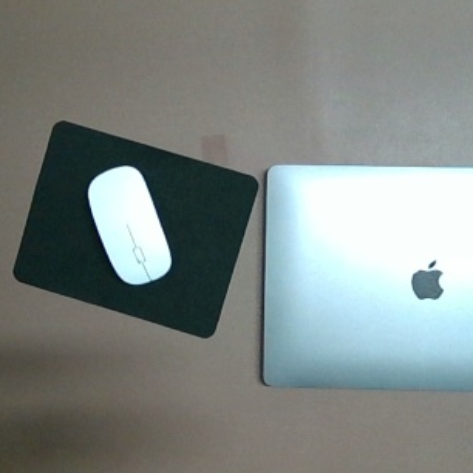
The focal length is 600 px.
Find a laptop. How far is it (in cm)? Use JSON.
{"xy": [416, 279], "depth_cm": 56.6}
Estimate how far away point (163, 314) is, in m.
0.58
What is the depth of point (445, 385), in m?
0.57
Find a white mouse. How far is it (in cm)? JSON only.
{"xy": [124, 210], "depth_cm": 55.7}
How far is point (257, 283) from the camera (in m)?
0.58
